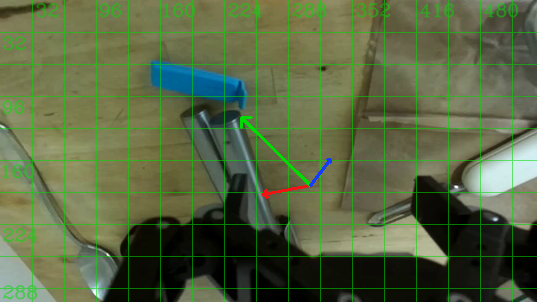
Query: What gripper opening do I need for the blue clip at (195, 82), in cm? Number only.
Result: 1.6
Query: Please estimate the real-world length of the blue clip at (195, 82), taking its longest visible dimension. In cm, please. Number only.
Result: 6.0
